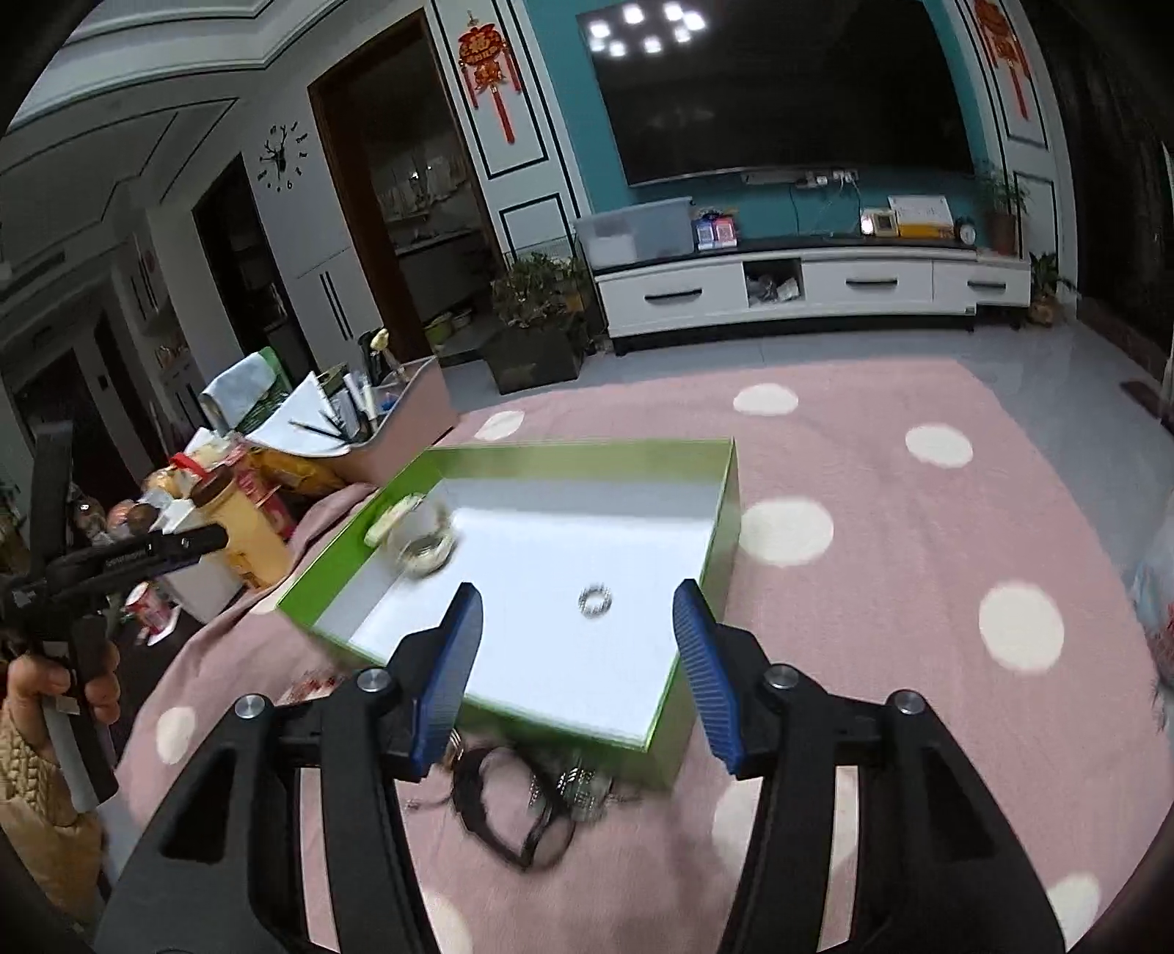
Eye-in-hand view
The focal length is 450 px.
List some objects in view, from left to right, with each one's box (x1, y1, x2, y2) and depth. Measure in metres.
1. black wall clock: [257, 121, 309, 193]; 1.826 m
2. green box: [279, 440, 740, 788]; 0.341 m
3. black hair tie: [452, 746, 575, 872]; 0.161 m
4. potted plant: [481, 253, 589, 394]; 1.776 m
5. clear plastic bin: [576, 197, 695, 269]; 1.597 m
6. silver ring: [578, 584, 612, 618]; 0.298 m
7. white TV cabinet: [596, 240, 1031, 354]; 1.410 m

